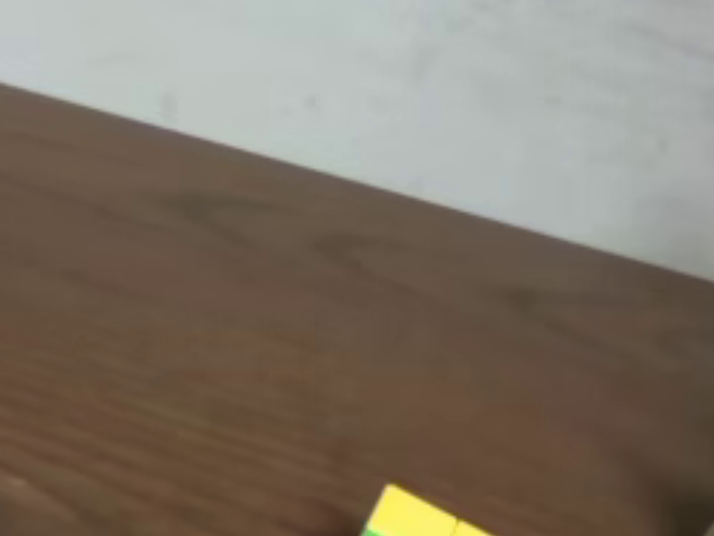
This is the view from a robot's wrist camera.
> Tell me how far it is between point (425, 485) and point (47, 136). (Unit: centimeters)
~31.8cm
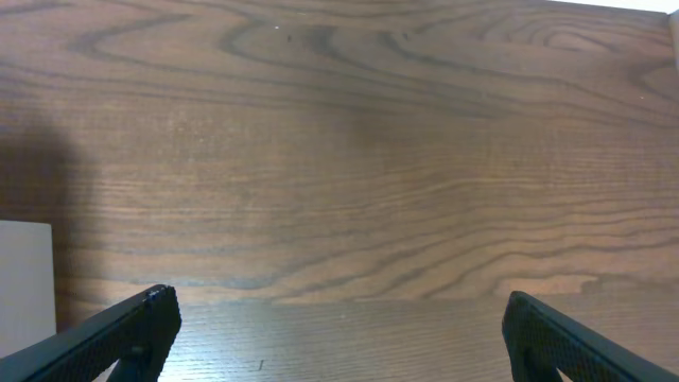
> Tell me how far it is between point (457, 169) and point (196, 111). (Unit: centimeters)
~27.4cm
